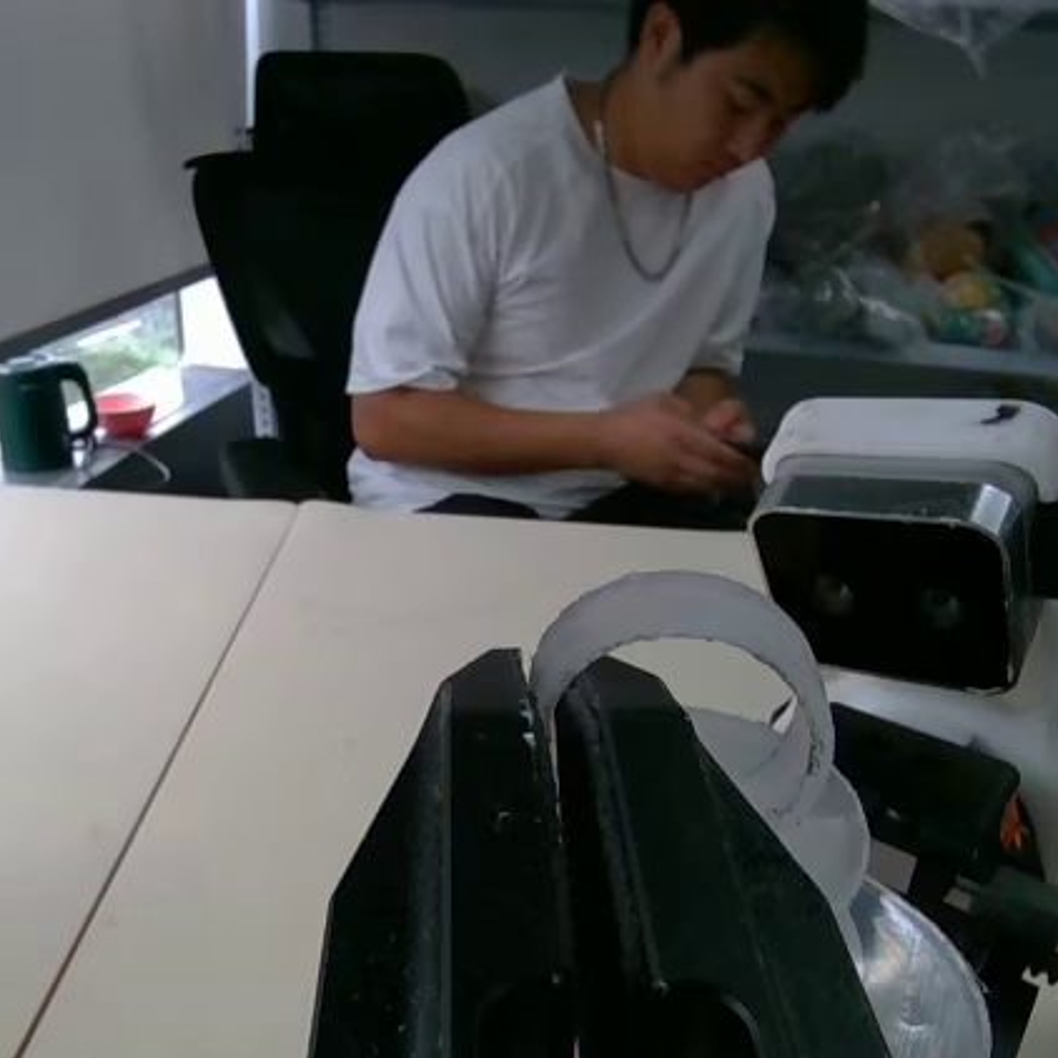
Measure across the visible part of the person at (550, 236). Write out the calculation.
Physical size ≈ 40.2 cm
Edge pixels: (398, 196), (759, 293)
Size in pixels = √((759 - 398)² + (293 - 196)²) = 374 px
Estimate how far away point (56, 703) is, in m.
0.476
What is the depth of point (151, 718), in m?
0.470
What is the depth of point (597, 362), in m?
1.009
